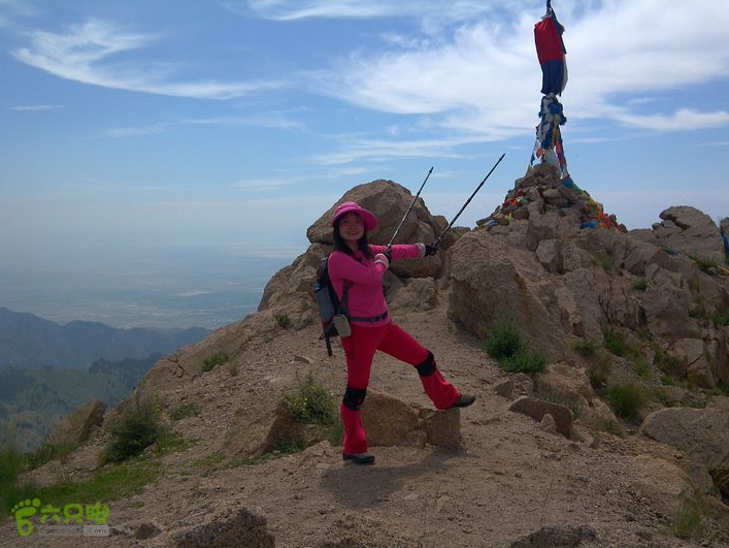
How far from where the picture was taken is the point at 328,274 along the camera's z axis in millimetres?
5657

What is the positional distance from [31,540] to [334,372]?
4.27m

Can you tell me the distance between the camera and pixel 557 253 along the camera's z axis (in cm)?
1353

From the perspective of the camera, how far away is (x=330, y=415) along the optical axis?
6.93 m

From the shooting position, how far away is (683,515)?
15.4ft

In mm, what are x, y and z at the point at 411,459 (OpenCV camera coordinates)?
(414, 1620, 5667)

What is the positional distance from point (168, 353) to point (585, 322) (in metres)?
7.51

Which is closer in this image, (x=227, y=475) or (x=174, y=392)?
(x=227, y=475)

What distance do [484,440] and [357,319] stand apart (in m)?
1.82

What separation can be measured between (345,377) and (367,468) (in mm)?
3008

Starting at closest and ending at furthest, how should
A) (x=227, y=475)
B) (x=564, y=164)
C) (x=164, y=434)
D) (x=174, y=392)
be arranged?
1. (x=227, y=475)
2. (x=164, y=434)
3. (x=174, y=392)
4. (x=564, y=164)

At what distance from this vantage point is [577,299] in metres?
12.1

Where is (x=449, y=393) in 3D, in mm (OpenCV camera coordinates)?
(778, 1101, 5976)

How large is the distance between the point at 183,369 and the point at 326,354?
2759 millimetres

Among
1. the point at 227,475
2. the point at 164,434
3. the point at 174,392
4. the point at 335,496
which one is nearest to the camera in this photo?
the point at 335,496

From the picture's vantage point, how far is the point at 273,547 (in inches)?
147

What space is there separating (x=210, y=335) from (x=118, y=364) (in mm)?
60528

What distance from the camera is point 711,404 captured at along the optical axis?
34.6 feet

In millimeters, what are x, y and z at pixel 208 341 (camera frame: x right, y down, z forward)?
(-2749, 1185, 11480)

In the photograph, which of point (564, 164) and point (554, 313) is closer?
point (554, 313)

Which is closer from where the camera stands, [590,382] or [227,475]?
[227,475]

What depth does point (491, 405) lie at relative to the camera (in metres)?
7.45

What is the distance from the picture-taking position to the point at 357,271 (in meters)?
5.50
